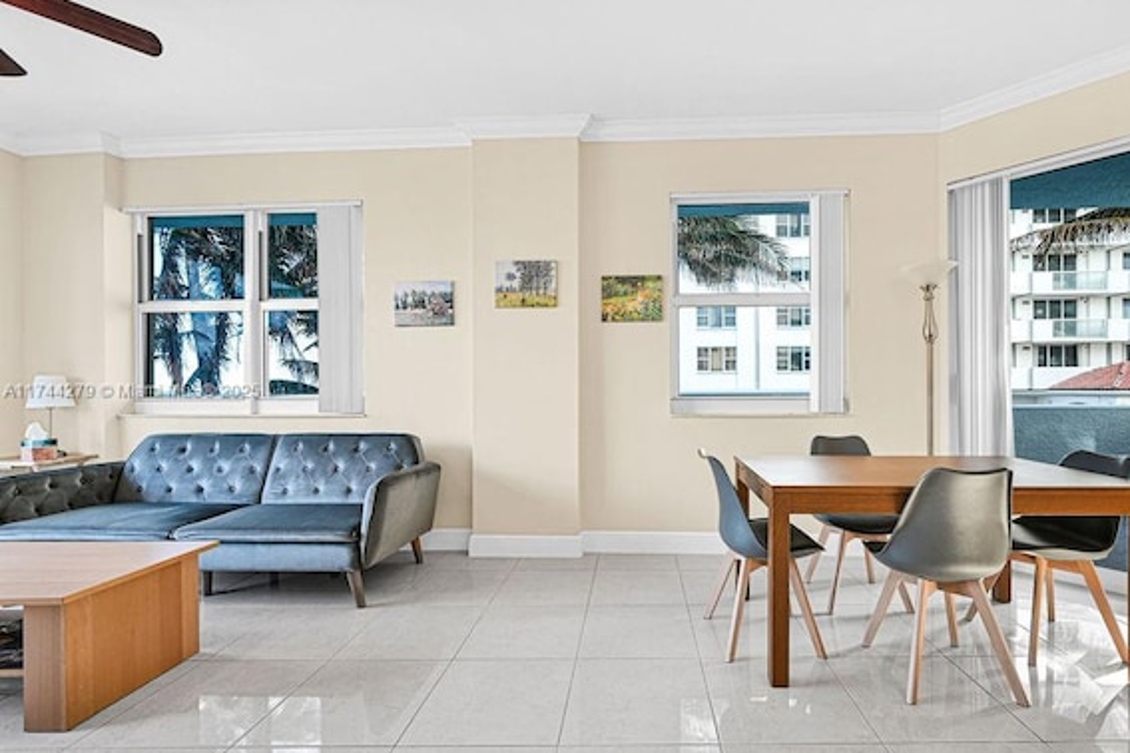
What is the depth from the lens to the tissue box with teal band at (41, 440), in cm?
448.0
